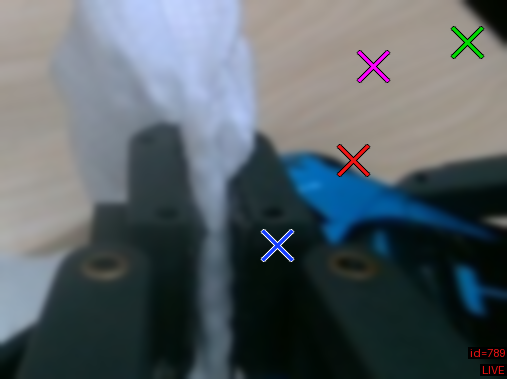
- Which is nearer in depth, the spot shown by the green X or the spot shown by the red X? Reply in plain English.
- Between the spot shown by the red X and the spot shown by the green X, the nearer to the camera turns out to be the spot shown by the red X.
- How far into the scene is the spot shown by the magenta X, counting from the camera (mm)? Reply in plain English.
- The z-distance from the camera to the spot shown by the magenta X is 357mm.
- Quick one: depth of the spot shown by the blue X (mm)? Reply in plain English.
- The spot shown by the blue X appears at a camera distance of 79mm.
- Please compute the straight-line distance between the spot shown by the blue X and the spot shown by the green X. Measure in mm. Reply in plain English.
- The spot shown by the blue X and the spot shown by the green X sit about 392mm from each other.
